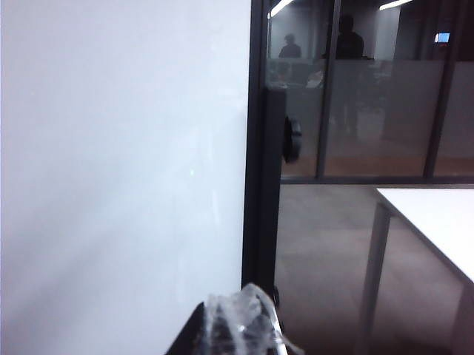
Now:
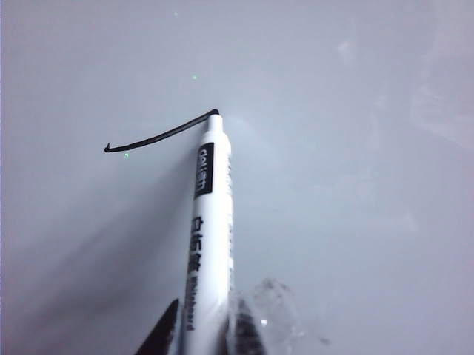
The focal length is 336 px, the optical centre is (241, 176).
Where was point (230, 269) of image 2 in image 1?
out of view
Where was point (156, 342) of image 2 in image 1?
on the gripper
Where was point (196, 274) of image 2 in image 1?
out of view
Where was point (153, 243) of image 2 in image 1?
out of view
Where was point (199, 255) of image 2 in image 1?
out of view
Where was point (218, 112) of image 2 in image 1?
out of view
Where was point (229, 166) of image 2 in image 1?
out of view
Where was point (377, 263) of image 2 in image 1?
[73, 251]
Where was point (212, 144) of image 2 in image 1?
out of view
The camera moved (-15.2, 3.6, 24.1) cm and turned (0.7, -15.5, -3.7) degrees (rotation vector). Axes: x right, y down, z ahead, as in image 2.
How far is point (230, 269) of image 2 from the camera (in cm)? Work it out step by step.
Same point in image 1: out of view, so can't triangulate
Depth ~ 10.9 cm
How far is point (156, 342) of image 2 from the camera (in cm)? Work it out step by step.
Same point in image 1: it moves with the camera, so can't triangulate
Depth ~ 8.2 cm
